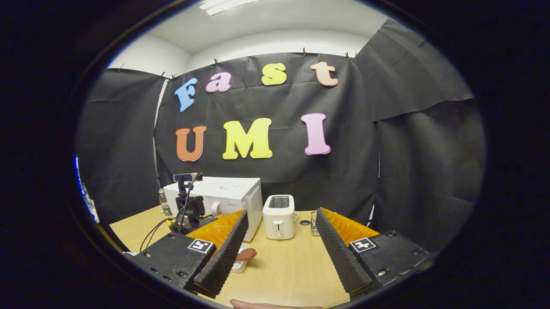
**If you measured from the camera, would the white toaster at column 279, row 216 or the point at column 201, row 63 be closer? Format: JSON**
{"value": "white toaster at column 279, row 216"}

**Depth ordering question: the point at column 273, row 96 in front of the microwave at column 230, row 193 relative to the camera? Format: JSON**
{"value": false}

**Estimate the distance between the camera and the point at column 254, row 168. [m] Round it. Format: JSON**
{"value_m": 0.90}

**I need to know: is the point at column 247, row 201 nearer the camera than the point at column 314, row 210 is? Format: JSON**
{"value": true}

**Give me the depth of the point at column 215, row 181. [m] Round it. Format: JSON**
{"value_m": 0.66}

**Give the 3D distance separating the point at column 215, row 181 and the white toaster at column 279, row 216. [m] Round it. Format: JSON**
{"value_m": 0.39}

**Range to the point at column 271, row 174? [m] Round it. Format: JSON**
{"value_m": 0.88}

